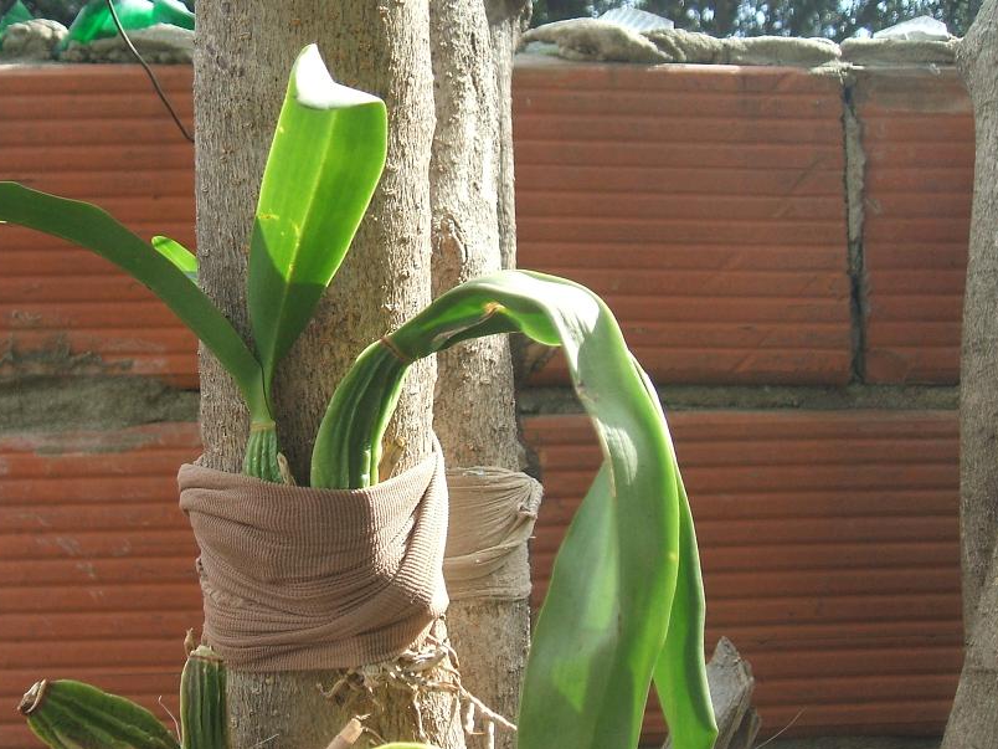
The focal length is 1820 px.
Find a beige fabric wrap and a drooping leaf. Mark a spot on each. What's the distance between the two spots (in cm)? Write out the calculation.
Beige fabric wrap: at (317, 567), depth ≈ 85.5 cm
Drooping leaf: at (31, 213), depth ≈ 86.0 cm
Gap across the image ≈ 21.5 cm
Depth gap = 86.0 - 85.5 = 0.5 cm
Total distance = sqrt(gap across the image^2 + depth gap^2) = sqrt(21.5^2 + 0.5^2) = 21.5 cm
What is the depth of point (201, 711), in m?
0.89
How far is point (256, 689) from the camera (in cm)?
88.4
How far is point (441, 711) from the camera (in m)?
0.91
